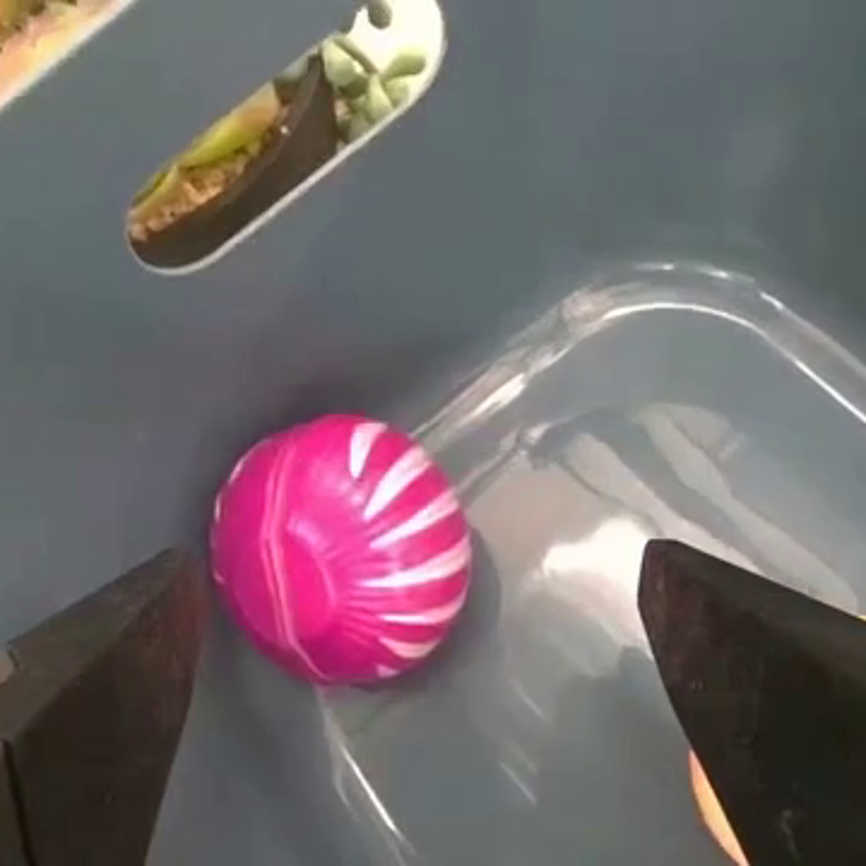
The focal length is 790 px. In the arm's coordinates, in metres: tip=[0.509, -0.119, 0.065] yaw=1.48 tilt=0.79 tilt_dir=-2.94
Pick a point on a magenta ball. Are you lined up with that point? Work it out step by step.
Magenta ball: at (337, 515)
Going straight down, the gripper lands at: (469, 618)
Offset right in the image ≈ -0.020 m
Offset up in the image ≈ 0.016 m
Image right, in the arm's axes = (cos(yaw), sin(yaw)) = (cos(1.48), sin(1.48)) = (0.091, 0.996)
Image up, in the arm's axes = (-sin(yaw), cos(yaw)) = (-0.996, 0.091)
Move = offset right × image right + offset up × image up = -0.020 × (0.091, 0.996) + 0.016 × (-0.996, 0.091) = (-0.018, -0.018) m
Goal = tip + move = (0.509, -0.119) + (-0.018, -0.018) = (0.491, -0.137) m
Distance to move = √((-0.018)² + (-0.018)²) = 0.025 m
Lined up (within 0.02 m)? 0.025 ≥ 0.02, so no
